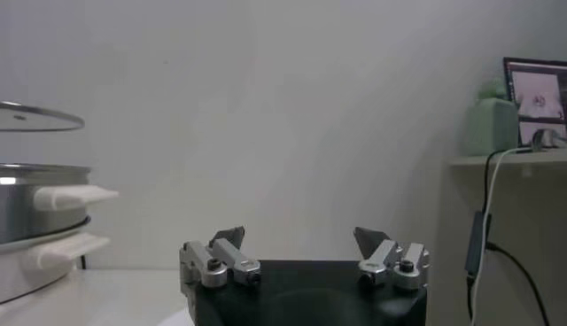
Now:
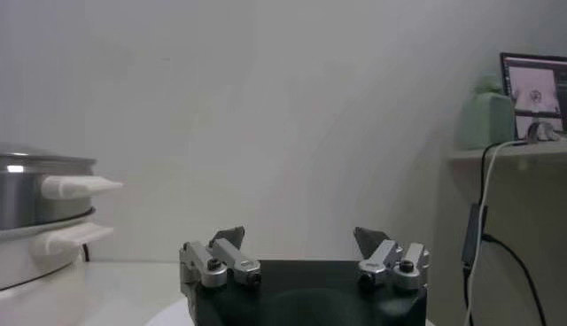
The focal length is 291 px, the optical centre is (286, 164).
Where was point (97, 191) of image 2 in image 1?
[91, 201]
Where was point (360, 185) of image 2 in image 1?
[361, 191]
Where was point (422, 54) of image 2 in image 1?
[424, 59]
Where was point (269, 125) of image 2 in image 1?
[270, 130]
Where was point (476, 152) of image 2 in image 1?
[479, 159]
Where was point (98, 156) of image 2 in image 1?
[96, 162]
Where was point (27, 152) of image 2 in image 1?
[20, 163]
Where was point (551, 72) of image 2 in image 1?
[555, 77]
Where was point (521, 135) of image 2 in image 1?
[525, 142]
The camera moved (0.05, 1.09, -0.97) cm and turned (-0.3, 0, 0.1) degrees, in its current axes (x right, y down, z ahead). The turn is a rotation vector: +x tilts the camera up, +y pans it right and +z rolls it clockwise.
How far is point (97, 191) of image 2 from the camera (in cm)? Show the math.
Match in image 1: (91, 201)
Lens distortion: small
With the camera's turn undone = (91, 201) rotated by (0.3, 0, -0.1) degrees = (91, 200)
Disparity in y = 200 - 191 = 9 px, too small to triangulate
Depth ≈ 35.3 cm
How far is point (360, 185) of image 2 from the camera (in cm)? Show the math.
Match in image 1: (361, 191)
Lens distortion: small
With the camera's turn undone = (361, 191) rotated by (0.3, 0, -0.1) degrees = (361, 189)
Disparity in y = 189 - 185 = 4 px, too small to triangulate
Depth ≈ 72.3 cm
